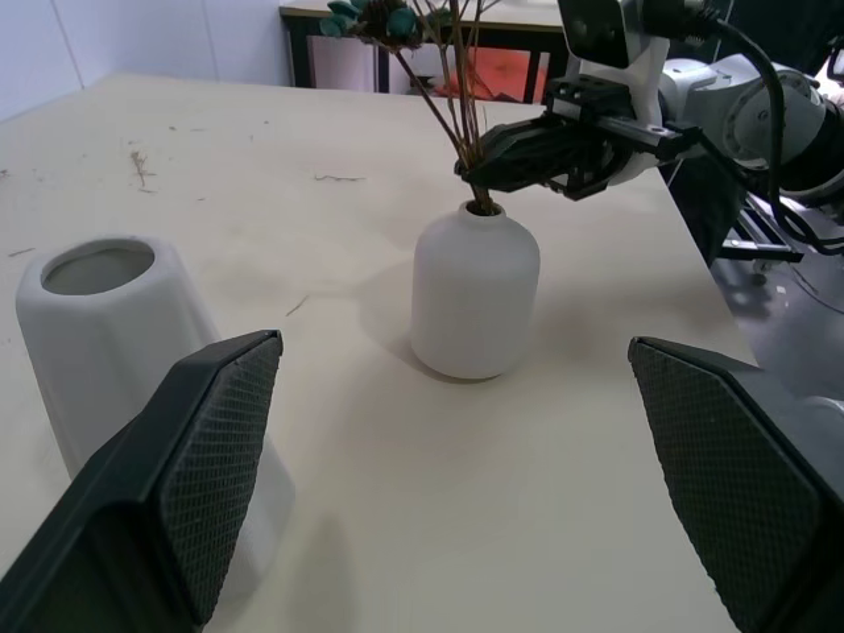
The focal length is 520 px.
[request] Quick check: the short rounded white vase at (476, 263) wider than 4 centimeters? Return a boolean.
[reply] True
